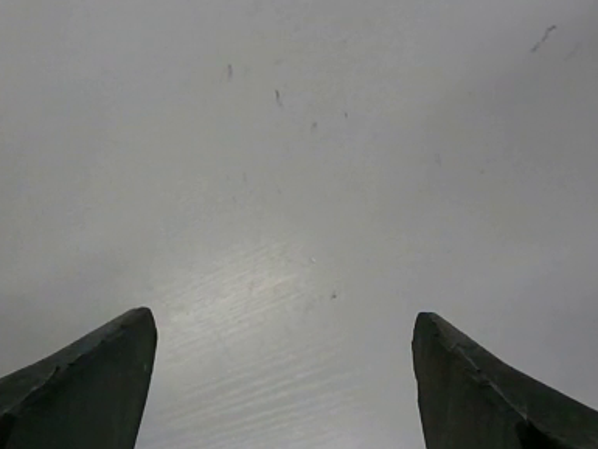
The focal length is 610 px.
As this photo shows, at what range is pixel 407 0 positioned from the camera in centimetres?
35.3

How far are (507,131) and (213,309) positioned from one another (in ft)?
0.647

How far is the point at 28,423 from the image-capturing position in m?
0.083

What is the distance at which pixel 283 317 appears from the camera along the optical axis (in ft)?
1.169

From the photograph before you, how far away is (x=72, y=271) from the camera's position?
15.65 inches

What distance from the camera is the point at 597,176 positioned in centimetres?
31.7

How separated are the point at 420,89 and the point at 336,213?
0.084 metres

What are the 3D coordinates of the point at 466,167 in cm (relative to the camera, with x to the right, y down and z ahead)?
(9.2, -3.1, 33.6)

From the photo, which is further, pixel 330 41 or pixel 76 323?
pixel 76 323

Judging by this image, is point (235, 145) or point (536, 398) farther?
point (235, 145)

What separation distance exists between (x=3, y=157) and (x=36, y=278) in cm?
8.8

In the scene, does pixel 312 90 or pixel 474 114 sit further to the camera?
pixel 312 90

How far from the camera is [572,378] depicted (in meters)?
0.312

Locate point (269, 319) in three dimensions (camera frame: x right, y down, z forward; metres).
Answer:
(-0.017, 0.056, 0.359)

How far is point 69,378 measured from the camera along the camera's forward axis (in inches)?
3.86

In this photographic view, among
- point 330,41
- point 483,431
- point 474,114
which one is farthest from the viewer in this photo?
point 330,41

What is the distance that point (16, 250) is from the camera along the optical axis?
1.347 ft

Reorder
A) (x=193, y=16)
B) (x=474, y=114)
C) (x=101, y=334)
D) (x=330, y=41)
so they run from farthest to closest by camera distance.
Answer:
(x=193, y=16)
(x=330, y=41)
(x=474, y=114)
(x=101, y=334)

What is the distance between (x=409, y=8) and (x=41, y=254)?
11.00 inches

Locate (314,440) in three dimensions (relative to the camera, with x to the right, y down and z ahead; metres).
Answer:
(0.009, 0.124, 0.345)

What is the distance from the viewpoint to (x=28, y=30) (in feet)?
1.386

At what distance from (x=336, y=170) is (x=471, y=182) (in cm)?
7.6

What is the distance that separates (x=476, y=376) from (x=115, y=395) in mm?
69
